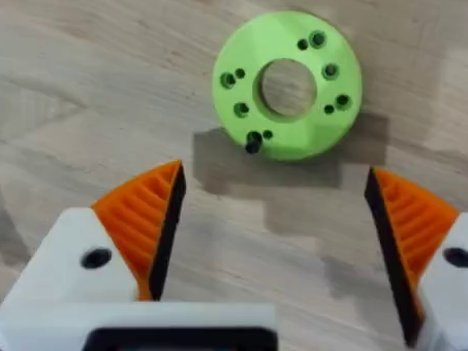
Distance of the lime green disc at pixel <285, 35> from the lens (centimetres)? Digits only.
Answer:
21.5
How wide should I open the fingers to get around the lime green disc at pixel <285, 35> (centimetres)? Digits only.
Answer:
8.7
